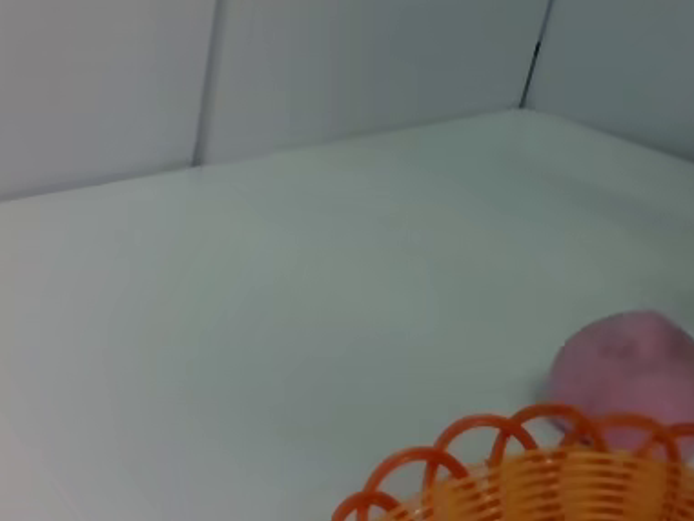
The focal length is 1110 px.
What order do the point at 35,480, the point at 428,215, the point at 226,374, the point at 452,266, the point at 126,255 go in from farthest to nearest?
the point at 428,215
the point at 452,266
the point at 126,255
the point at 226,374
the point at 35,480

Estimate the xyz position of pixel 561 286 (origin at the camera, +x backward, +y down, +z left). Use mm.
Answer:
(-556, 13, -108)

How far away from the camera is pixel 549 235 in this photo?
2.044 ft

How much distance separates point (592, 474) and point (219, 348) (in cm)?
15.4

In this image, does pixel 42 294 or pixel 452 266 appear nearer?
pixel 42 294

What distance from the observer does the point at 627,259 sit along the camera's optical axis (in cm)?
61.1

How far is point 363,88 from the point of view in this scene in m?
0.703

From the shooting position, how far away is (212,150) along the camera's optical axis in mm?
613

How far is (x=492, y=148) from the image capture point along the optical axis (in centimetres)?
77.3

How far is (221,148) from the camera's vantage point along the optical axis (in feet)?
2.025

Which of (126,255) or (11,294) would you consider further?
(126,255)

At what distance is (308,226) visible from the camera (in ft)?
1.844

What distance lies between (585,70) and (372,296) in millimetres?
434

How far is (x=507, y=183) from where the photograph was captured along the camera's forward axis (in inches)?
27.57

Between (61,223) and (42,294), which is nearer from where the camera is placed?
(42,294)

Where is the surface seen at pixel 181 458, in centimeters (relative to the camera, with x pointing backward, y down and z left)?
(-35.3, 6.3, 5.3)

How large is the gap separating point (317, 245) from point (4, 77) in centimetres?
16.0

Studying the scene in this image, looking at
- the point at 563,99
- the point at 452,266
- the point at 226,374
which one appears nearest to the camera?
the point at 226,374

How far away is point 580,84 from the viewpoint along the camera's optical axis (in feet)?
2.844

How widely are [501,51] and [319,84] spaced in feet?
0.703

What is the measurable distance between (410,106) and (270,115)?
0.145 meters

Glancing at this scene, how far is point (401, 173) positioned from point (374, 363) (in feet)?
0.832

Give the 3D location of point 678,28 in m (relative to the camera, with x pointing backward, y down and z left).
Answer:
(-0.819, -0.169, -0.242)
